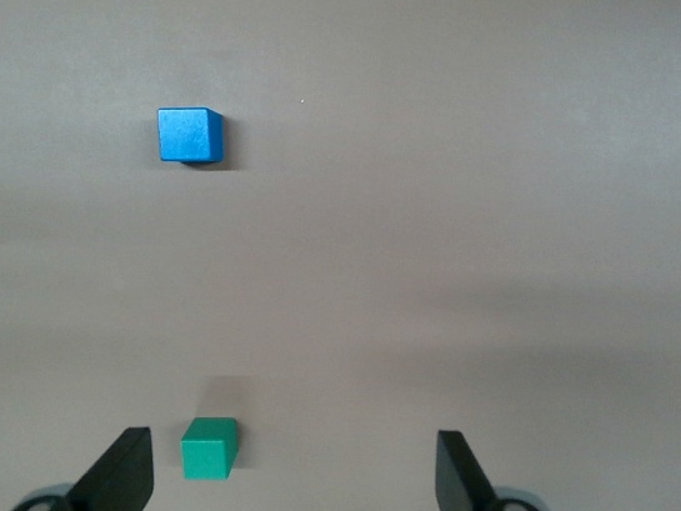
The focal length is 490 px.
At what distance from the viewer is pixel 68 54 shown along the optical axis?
1.622 feet

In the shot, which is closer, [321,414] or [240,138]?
[240,138]

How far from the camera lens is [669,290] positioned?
0.532m

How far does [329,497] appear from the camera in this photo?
0.583 metres

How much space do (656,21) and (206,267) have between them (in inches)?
20.61

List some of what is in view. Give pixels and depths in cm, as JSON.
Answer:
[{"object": "blue block", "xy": [189, 135], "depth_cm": 45.6}]

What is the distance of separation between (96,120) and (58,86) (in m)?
0.051

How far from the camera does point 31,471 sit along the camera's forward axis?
57.9 centimetres

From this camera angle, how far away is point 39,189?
1.702 feet

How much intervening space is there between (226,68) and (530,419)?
1.690 feet

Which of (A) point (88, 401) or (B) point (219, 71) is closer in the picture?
(B) point (219, 71)

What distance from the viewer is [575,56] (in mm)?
491

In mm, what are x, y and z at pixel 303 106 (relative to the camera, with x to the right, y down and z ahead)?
(-39, -153, 502)

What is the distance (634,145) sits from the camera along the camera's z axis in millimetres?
505

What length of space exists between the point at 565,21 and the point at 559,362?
36.1 cm

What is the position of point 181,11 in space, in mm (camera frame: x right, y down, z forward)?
(-160, -246, 487)

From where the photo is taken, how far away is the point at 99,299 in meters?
0.540
